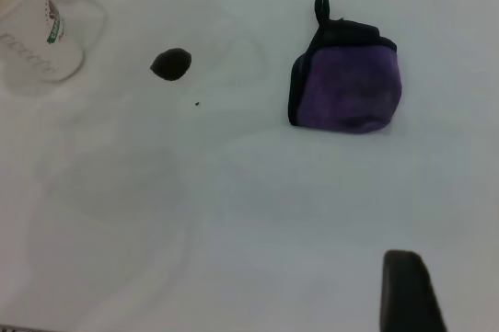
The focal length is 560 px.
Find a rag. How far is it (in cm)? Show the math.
Pixel: (349, 85)
Edge pixels: (299, 57), (401, 91)
Apparent size = sqrt((401 - 299)^2 + (91 - 57)^2) = 108 px
Real size: about 11.4 cm
Distance = focal length * real size / apparent size = 560 * 11.4 / 108 = 59.1 cm
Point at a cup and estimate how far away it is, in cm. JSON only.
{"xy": [32, 29], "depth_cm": 55.9}
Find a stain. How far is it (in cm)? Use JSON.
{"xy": [172, 63], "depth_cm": 61.9}
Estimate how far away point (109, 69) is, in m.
0.62
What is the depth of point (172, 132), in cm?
57.3
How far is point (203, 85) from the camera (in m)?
0.60
